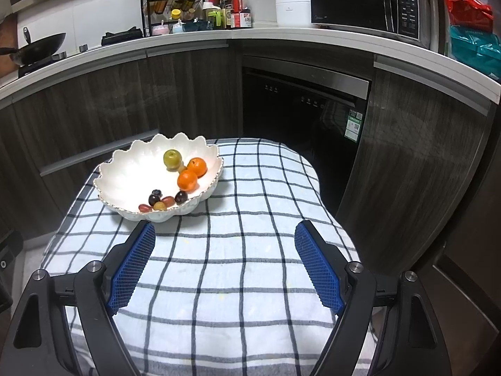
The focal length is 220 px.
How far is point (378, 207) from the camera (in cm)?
49.1
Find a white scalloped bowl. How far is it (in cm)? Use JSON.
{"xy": [125, 182], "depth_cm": 47.6}
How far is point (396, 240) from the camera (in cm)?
44.3
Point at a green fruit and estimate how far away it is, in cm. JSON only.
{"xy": [172, 157], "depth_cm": 50.5}
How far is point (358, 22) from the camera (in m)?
0.502
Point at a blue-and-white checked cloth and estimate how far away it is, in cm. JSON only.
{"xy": [224, 299], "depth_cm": 25.7}
